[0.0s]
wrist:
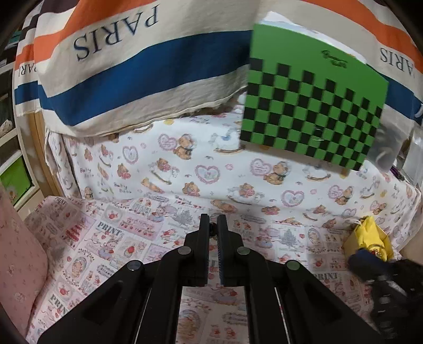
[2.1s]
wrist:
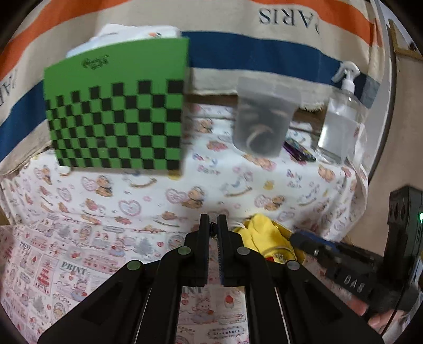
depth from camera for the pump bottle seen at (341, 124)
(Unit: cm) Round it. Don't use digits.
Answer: twenty-three centimetres
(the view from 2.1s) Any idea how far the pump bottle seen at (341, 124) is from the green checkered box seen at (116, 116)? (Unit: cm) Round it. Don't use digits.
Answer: thirty-six centimetres
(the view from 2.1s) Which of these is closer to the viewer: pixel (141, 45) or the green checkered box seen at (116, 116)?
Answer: pixel (141, 45)
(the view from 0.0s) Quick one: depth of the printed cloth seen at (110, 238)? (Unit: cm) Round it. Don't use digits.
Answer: twenty centimetres
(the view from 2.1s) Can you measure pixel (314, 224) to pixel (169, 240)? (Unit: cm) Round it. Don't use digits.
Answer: thirty-one centimetres
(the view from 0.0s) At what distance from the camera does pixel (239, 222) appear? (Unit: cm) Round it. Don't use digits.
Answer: twenty-five centimetres
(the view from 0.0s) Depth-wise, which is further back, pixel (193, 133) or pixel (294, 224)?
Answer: pixel (294, 224)
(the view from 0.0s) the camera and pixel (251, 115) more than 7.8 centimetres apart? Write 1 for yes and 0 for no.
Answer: 1
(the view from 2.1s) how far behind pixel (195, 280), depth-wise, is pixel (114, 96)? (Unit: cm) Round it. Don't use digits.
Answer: five centimetres
